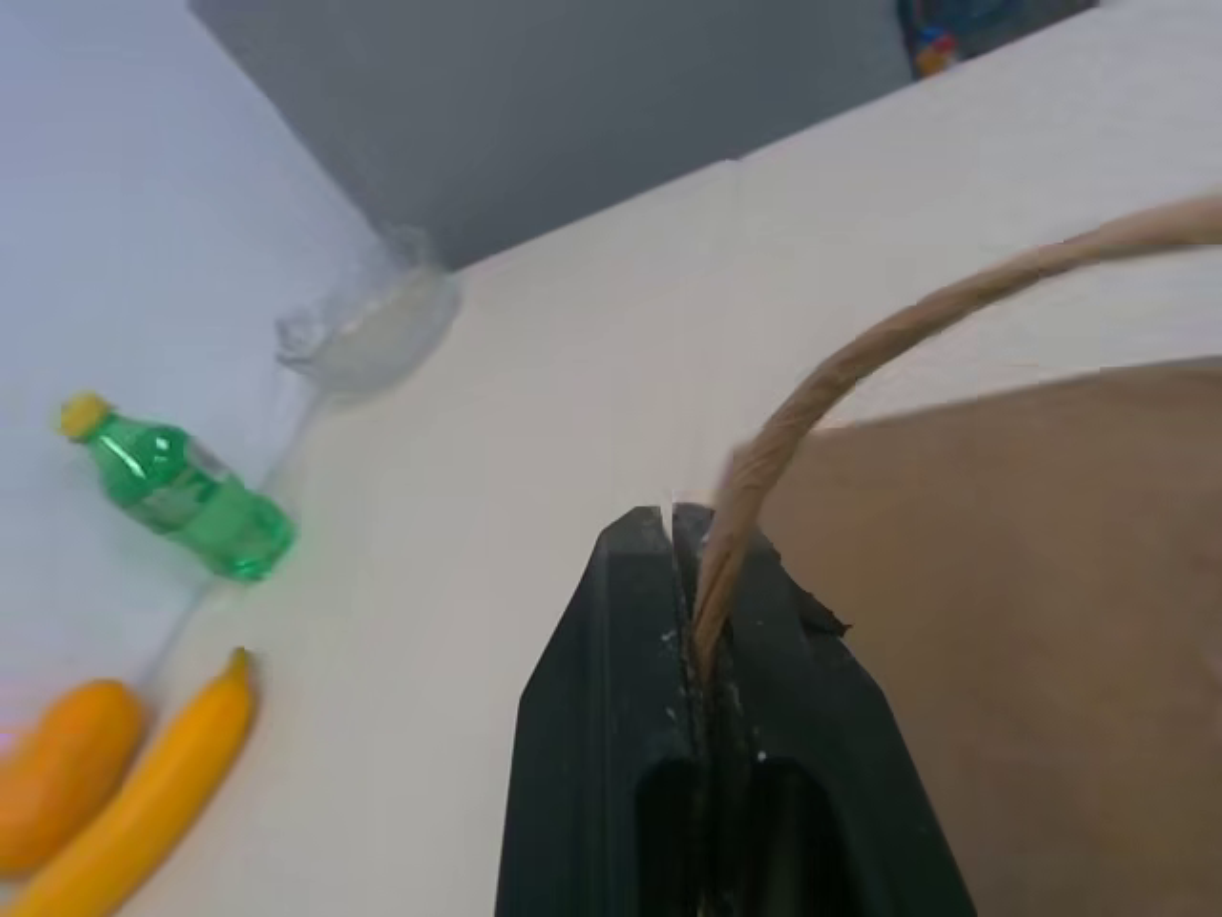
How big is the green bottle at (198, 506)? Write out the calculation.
Actual size: about 16.0 cm
Opposite edges: (67, 401), (271, 565)
Size in the image = sqrt((271 - 67)^2 + (565 - 401)^2) = 262 px
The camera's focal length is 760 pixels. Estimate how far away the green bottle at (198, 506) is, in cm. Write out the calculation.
Distance = focal length * actual size / size in the image = 760 * 16.0 / 262 = 46.4 cm
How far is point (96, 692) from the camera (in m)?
0.448
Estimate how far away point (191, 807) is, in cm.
38.6
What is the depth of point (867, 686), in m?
0.062
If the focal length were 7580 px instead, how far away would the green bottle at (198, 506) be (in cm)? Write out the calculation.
Distance = focal length * actual size / size in the image = 7580 * 16.0 / 262 = 462.9 cm
